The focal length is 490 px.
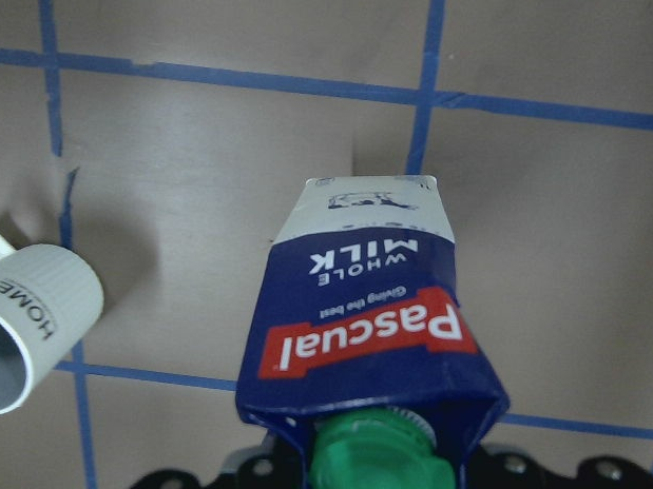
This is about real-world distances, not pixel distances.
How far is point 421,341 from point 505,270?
0.246 metres

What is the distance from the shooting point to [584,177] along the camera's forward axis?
0.323 metres

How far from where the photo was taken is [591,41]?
295 millimetres

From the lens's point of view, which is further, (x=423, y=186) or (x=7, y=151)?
(x=7, y=151)

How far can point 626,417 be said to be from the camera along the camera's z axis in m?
0.388

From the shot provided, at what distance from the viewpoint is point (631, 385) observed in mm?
377

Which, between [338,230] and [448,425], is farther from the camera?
[338,230]

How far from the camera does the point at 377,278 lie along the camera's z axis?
0.156 m

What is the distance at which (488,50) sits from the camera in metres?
0.300

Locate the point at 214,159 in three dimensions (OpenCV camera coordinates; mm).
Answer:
(-77, -58, 335)

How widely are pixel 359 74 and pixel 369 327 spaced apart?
21.8 cm

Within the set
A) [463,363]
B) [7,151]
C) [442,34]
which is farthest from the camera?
[7,151]

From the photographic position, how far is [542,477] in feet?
0.339

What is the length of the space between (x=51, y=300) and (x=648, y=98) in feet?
1.322

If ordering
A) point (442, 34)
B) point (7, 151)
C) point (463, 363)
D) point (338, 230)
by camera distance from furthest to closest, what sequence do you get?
1. point (7, 151)
2. point (442, 34)
3. point (338, 230)
4. point (463, 363)

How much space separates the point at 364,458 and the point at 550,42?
28.5 cm

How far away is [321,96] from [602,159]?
7.47 inches

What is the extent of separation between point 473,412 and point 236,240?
26.2 centimetres

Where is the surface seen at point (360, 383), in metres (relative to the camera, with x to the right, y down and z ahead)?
(0.008, 0.034, 0.119)

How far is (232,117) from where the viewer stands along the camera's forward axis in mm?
325

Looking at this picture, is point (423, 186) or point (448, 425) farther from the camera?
point (423, 186)

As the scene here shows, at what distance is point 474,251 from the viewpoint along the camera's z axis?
34.7 cm

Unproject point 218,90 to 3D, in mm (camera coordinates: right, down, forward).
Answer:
(-70, -101, 319)
